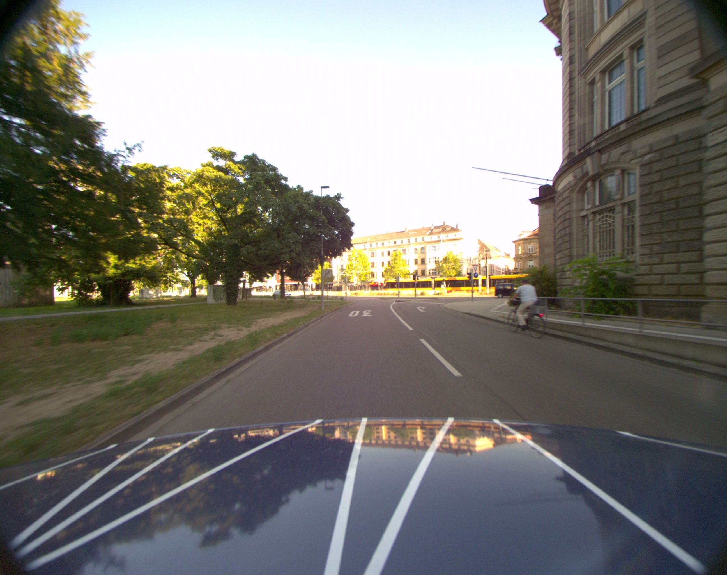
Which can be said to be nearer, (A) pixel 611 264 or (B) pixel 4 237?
(B) pixel 4 237

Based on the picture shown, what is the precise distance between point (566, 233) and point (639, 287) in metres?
3.99

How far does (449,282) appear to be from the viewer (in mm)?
54701

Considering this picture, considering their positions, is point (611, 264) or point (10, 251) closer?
point (10, 251)

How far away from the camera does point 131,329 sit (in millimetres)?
7714

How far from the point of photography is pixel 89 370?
5032mm

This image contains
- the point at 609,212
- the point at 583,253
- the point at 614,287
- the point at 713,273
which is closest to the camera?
the point at 713,273

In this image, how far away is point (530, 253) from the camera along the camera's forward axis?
63153 mm

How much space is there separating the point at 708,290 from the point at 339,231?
656 inches

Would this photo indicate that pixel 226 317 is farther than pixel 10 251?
Yes

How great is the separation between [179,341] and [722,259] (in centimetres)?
1444

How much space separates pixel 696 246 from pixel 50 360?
1726 centimetres

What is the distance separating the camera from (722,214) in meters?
6.11

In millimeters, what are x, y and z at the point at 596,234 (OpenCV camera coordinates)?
(9698, -2350, 10663)

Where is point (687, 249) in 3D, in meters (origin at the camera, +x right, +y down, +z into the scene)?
(10.06, -1.27, 7.95)

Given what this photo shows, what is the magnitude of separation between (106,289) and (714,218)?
32.0 metres

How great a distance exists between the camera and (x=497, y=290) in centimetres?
3139

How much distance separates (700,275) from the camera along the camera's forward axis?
7.77 metres

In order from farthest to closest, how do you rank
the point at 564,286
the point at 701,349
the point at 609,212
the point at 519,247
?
the point at 519,247
the point at 564,286
the point at 609,212
the point at 701,349

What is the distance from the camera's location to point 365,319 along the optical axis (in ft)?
43.8

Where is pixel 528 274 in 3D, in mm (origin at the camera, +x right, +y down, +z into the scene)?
(8480, -823, 13215)

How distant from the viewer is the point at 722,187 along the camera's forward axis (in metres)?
6.12

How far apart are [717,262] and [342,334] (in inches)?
400
